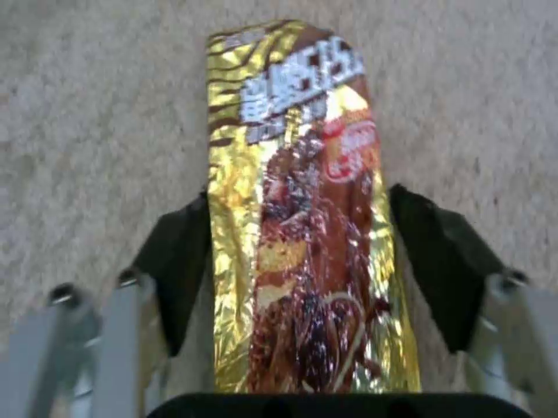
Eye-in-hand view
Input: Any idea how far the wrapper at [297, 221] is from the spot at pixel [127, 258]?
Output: 7 centimeters.
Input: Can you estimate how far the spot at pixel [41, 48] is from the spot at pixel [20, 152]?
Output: 4 centimeters.
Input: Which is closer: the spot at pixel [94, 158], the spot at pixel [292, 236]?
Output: The spot at pixel [292, 236].
